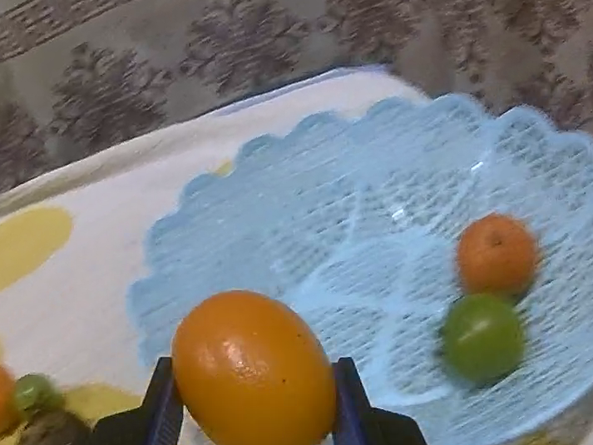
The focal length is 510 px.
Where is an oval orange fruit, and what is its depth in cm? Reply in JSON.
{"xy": [254, 377], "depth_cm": 10.4}
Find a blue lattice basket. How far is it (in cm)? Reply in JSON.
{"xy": [340, 165], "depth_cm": 28.5}
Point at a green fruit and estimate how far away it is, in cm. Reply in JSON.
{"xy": [481, 337], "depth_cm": 17.0}
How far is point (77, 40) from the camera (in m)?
0.479
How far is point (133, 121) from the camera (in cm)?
55.0
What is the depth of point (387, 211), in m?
0.275
